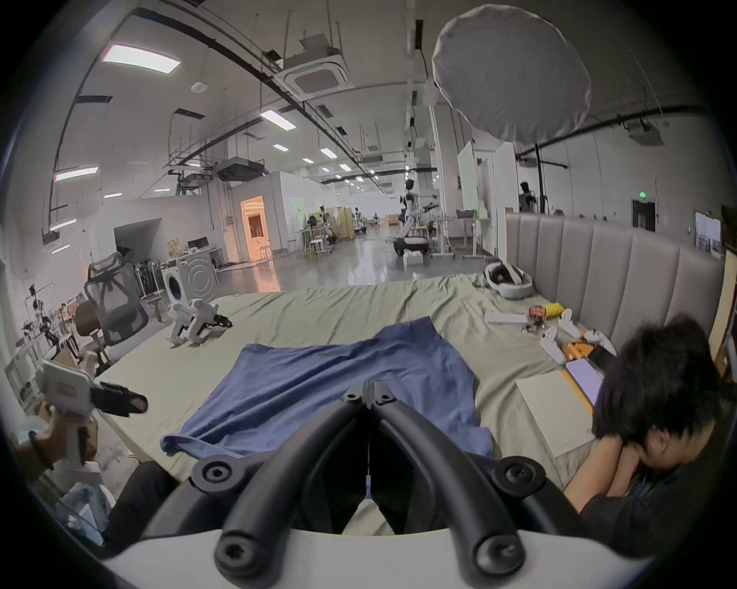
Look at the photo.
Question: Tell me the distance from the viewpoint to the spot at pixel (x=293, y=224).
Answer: About 686.8 centimeters.

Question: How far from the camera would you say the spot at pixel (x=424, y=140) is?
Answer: About 580.6 centimeters.

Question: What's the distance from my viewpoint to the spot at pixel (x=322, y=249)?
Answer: About 578.5 centimeters.

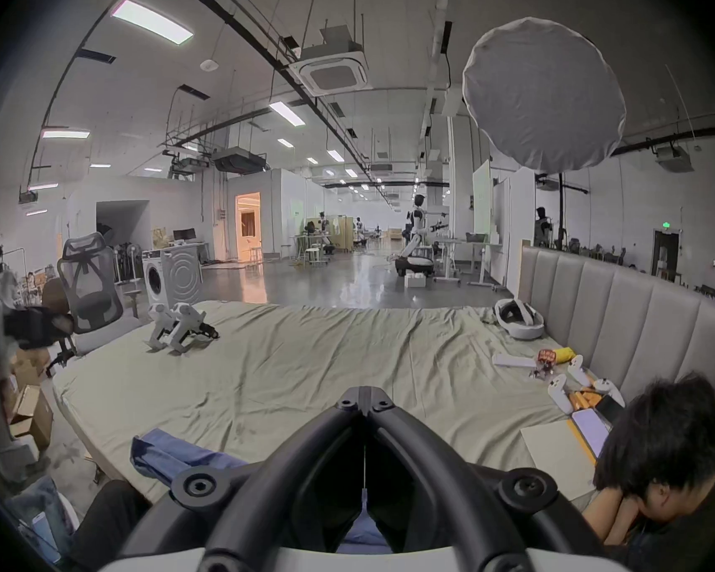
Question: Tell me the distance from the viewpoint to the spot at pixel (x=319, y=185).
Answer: About 752.9 centimeters.

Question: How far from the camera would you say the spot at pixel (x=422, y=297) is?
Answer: About 309.6 centimeters.

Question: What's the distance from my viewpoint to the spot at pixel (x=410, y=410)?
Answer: About 49.5 centimeters.

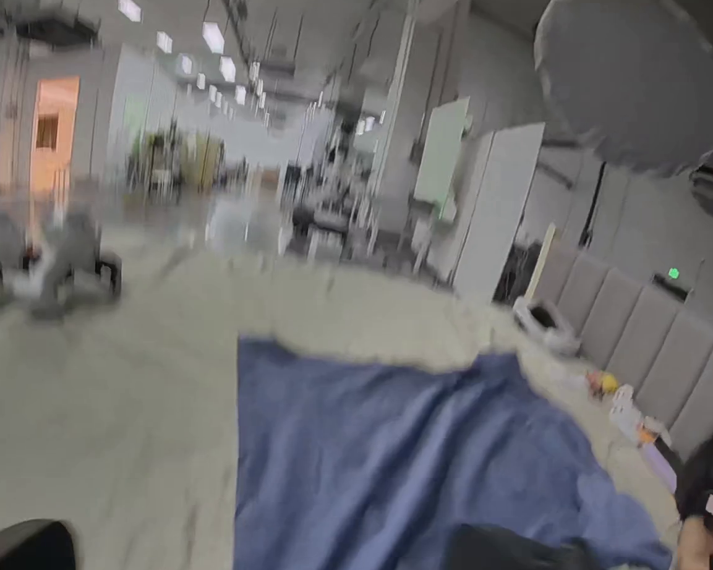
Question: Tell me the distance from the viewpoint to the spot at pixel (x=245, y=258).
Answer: About 95.5 centimeters.

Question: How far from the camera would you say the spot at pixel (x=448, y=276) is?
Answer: About 402.9 centimeters.

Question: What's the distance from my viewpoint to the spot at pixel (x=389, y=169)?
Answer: About 593.7 centimeters.

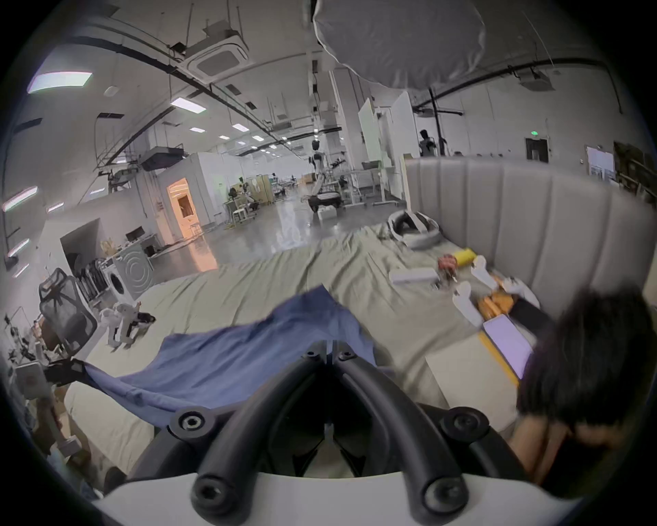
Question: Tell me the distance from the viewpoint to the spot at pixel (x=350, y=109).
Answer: About 449.6 centimeters.

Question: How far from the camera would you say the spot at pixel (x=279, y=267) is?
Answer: About 84.9 centimeters.

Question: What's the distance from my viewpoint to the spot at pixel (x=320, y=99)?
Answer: About 521.6 centimeters.

